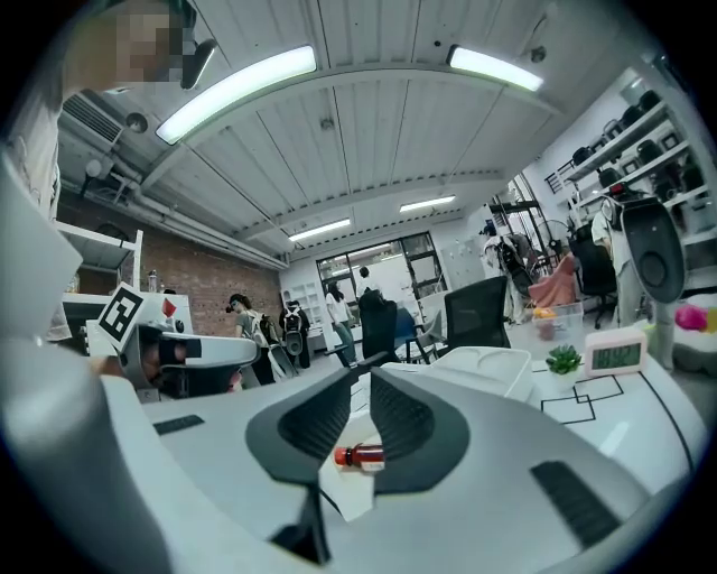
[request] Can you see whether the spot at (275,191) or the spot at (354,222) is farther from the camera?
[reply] My answer is the spot at (354,222).
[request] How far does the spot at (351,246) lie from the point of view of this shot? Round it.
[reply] Maybe 14 ft.
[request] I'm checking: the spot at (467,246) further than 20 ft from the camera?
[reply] Nope.
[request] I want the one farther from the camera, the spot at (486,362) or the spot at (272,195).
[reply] The spot at (272,195) sits farther back.
